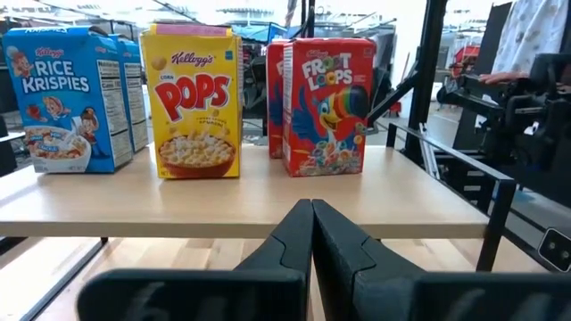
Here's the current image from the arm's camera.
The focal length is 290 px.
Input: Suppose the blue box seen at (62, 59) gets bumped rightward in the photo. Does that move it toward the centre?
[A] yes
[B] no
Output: A
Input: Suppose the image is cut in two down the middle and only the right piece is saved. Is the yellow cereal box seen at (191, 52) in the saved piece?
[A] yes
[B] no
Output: B
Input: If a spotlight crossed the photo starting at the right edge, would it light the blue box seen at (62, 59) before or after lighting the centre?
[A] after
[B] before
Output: A
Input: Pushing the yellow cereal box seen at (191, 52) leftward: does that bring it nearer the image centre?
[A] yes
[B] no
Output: B
